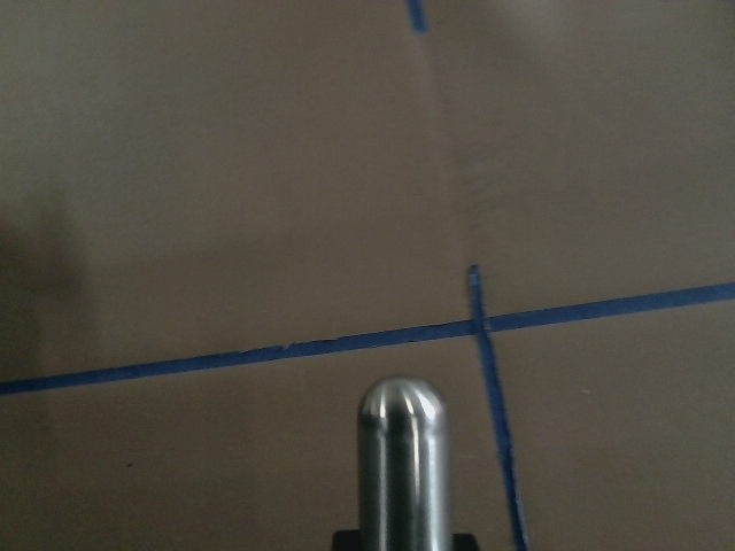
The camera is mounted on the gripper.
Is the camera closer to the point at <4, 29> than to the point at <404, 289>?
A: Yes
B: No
B
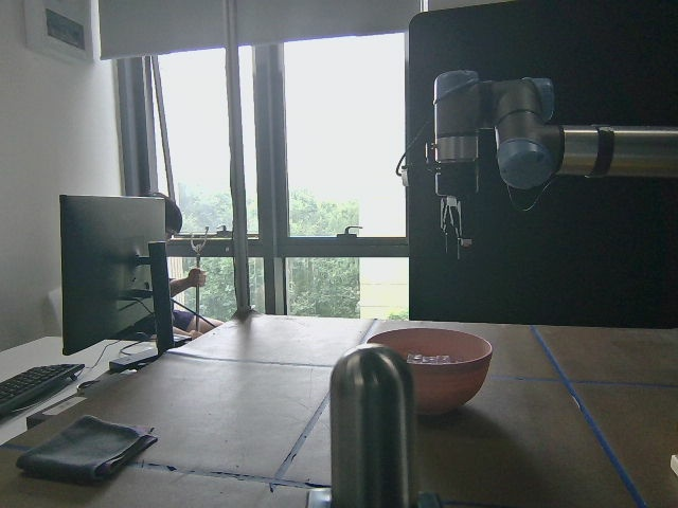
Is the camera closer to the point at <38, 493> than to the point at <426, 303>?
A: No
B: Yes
B
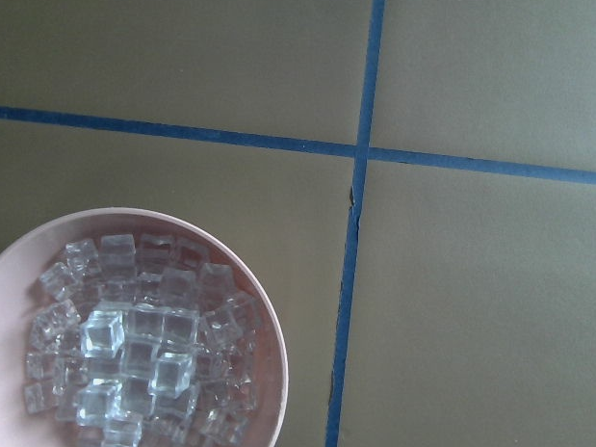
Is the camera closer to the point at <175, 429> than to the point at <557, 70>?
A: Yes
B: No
A
